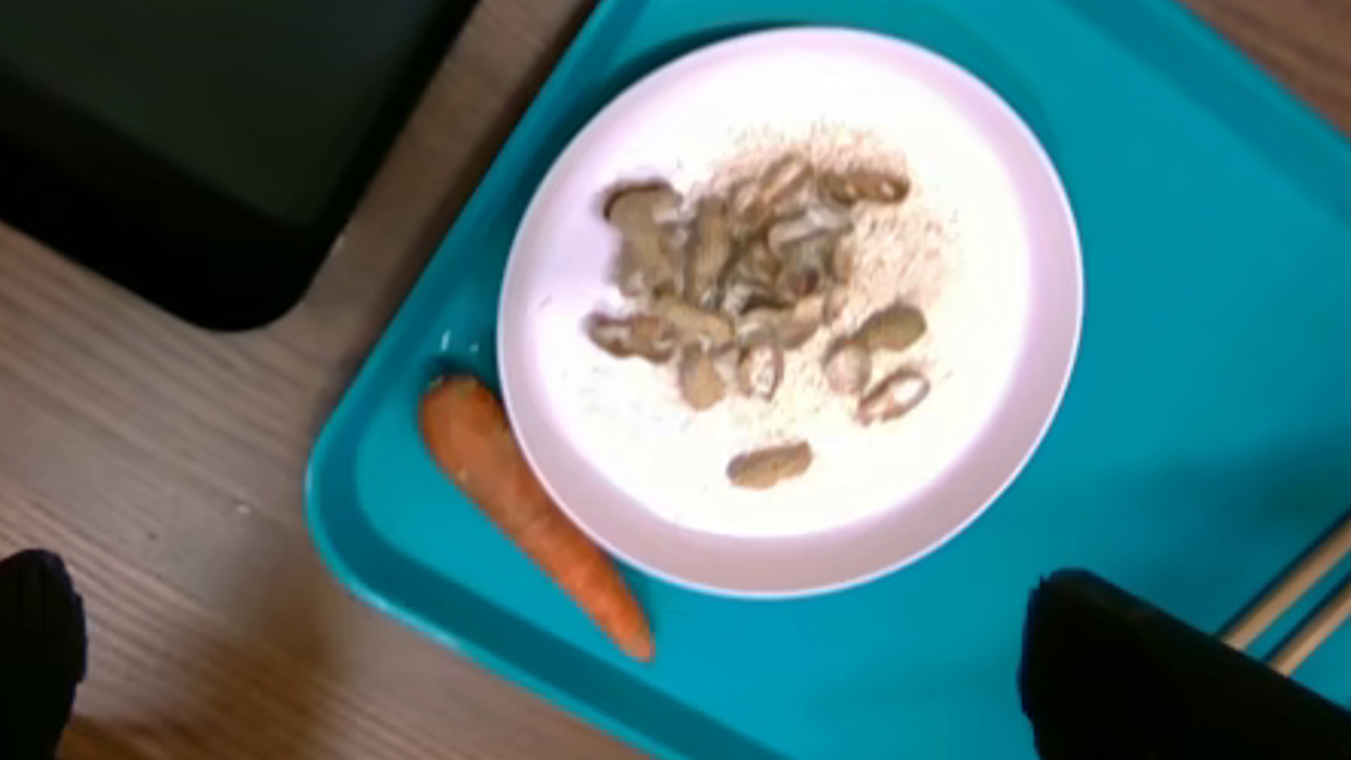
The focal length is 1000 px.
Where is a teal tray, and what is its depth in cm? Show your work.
Pixel: (1306, 318)
Edges: (629, 737), (1192, 19)
Span in pixels = √((1192 − 629)² + (737 − 19)²) = 912 px
Real span ≈ 30.1 cm
Distance = focal length × real span ÷ span in pixels = 1000 × 30.1 ÷ 912 = 33.0 cm
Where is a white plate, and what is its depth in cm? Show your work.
Pixel: (834, 532)
Edges: (578, 524), (1001, 101)
Span in pixels = √((1001 − 578)² + (524 − 101)²) = 598 px
Real span ≈ 18.5 cm
Distance = focal length × real span ÷ span in pixels = 1000 × 18.5 ÷ 598 = 30.9 cm
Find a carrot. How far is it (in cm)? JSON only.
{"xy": [462, 416], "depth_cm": 30.2}
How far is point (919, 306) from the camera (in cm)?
31.9
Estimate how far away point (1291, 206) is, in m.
0.333
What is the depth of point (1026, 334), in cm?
32.3
